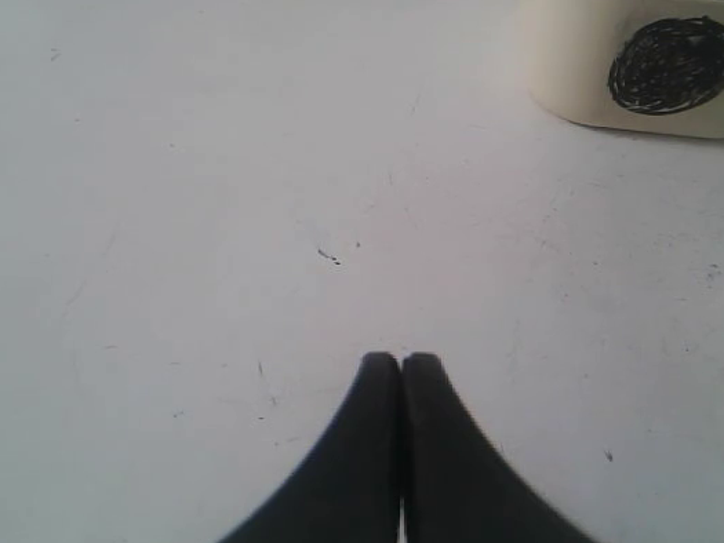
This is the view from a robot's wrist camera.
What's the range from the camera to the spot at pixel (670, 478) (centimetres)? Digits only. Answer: 18.8
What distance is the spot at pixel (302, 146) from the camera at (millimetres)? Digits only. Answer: 294
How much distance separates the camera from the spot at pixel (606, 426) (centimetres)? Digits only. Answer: 19.9
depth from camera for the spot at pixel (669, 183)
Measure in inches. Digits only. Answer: 11.1
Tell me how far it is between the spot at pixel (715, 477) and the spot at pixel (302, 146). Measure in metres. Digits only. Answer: 0.196
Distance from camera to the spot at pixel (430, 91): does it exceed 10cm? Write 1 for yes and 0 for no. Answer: 1
